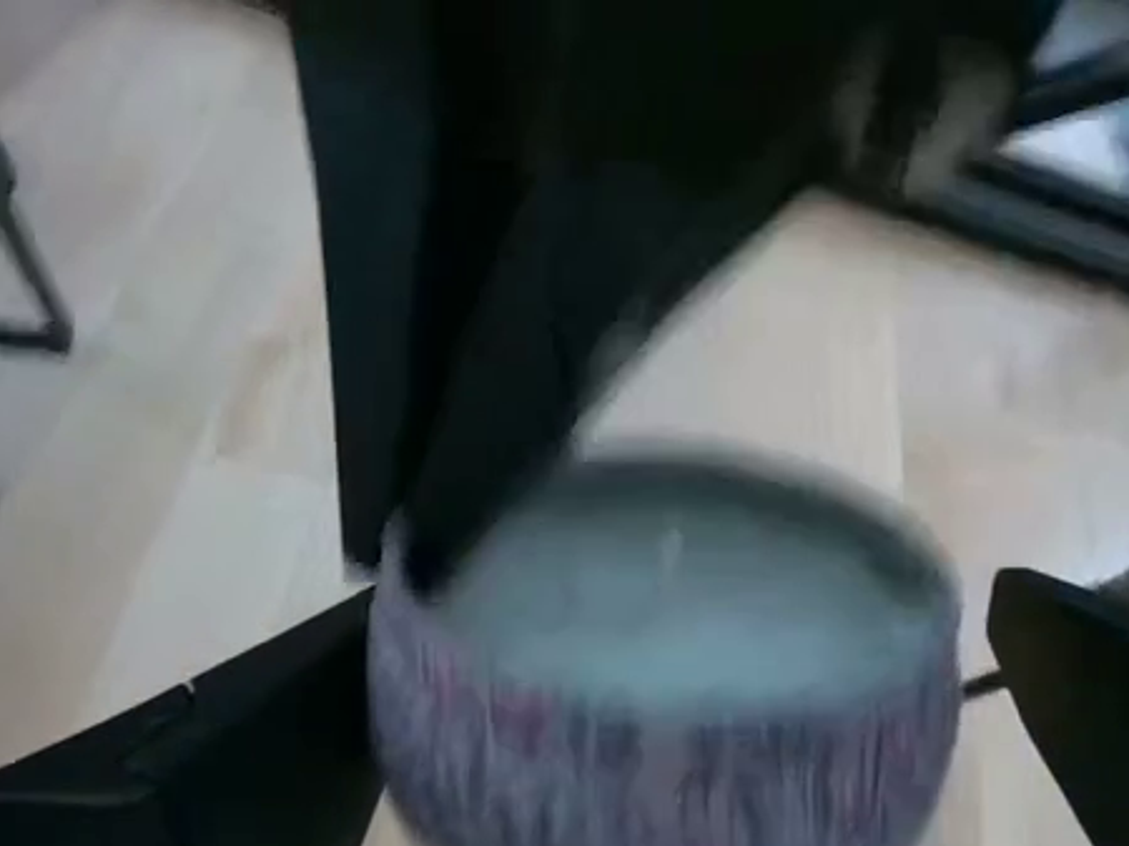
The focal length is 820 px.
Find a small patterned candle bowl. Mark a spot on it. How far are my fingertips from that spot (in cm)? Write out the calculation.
Where the fingertips would meet: pixel (699, 602), depth ~ 11.0 cm
Small patterned candle bowl: pixel (663, 729), depth ~ 6.8 cm
Ahead = object depth - fingertip depth = 6.8 - 11.0 = -4.2 cm
Right of the fingertips ~ -0.7 cm
Down from the fingertips ~ 0.4 cm
Distance = sqrt(ahead**2 + right**2 + down**2) = sqrt((-4.2)**2 + (-0.7)**2 + 0.4**2) = 4.3 cm
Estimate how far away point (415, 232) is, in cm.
7.1
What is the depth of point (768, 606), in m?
0.092
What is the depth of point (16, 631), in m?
0.242
